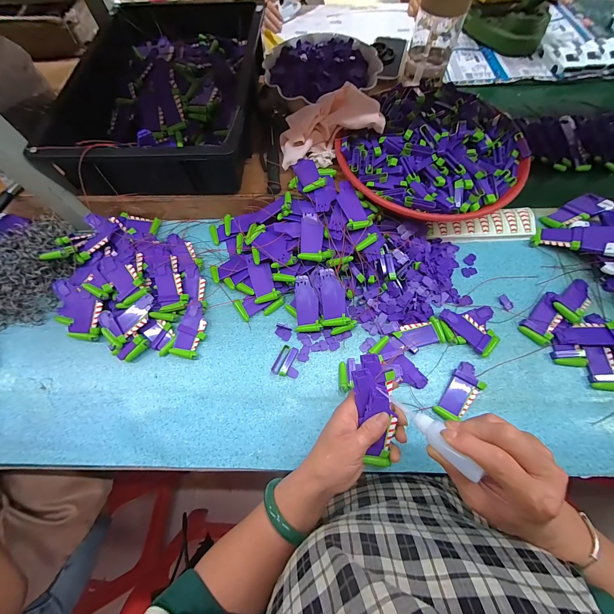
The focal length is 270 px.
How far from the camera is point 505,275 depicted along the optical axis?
46.4 cm

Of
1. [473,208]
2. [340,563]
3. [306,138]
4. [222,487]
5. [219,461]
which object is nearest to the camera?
[340,563]

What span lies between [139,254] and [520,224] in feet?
2.202

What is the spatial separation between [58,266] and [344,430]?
537mm

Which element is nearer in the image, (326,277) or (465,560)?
(465,560)

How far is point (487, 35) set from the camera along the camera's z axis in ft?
2.451

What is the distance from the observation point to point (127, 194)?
470 mm

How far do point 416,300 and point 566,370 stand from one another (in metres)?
0.237

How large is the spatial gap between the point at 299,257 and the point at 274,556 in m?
0.368

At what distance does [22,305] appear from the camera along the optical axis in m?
0.436

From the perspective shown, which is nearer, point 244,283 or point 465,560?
point 465,560

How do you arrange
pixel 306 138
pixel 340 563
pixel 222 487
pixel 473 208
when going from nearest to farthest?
pixel 340 563 → pixel 473 208 → pixel 306 138 → pixel 222 487

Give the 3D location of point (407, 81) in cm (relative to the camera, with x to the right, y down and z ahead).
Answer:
(20.8, -46.6, 55.8)

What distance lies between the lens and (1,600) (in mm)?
340

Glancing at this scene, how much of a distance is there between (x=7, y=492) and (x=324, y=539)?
22.36 inches

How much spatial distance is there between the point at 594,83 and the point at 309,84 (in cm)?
74.6

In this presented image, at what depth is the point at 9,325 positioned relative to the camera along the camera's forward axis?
447 millimetres

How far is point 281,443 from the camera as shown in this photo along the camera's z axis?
1.240 feet

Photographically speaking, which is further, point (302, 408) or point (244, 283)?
point (244, 283)

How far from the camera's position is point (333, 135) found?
478 millimetres

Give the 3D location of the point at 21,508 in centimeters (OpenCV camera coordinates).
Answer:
(-47.7, 33.7, 45.1)

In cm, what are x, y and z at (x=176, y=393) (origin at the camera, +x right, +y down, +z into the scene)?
(-19.5, 13.0, 40.4)

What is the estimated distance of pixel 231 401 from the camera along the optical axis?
40.1 centimetres
